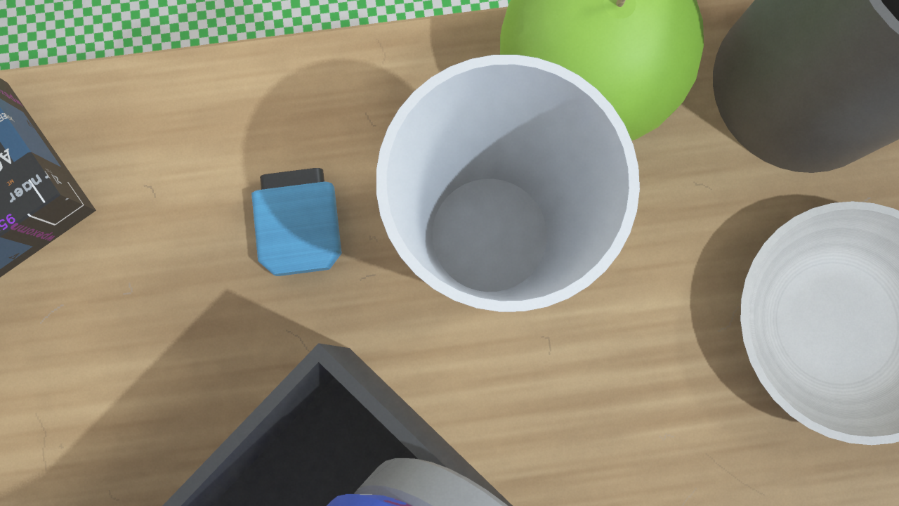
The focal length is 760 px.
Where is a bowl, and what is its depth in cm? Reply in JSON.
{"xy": [829, 320], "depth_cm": 30.4}
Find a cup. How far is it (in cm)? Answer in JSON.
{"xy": [508, 183], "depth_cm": 31.2}
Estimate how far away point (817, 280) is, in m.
0.31
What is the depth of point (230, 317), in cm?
30.7
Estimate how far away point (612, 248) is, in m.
0.21
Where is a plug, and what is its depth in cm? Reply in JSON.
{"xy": [296, 222], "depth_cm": 30.2}
